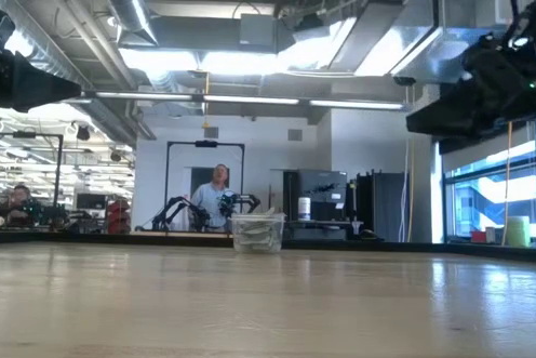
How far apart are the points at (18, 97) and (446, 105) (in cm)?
52.6
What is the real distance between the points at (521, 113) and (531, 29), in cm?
10.7
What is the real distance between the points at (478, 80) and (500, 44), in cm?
8.6
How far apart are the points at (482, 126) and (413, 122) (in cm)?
11.3
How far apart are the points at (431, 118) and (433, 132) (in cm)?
4.2
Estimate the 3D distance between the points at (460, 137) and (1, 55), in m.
0.59
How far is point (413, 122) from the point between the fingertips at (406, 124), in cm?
2.2
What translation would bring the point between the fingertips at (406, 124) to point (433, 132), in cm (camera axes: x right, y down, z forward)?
3.6, 1.1, -0.3
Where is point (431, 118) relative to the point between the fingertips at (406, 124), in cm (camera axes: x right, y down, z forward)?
1.4, -0.1, -3.7
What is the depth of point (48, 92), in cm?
44.1
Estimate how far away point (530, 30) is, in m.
0.43
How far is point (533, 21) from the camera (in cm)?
42.6
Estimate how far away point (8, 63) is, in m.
0.41
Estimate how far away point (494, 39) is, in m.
0.42
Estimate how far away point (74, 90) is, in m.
0.46
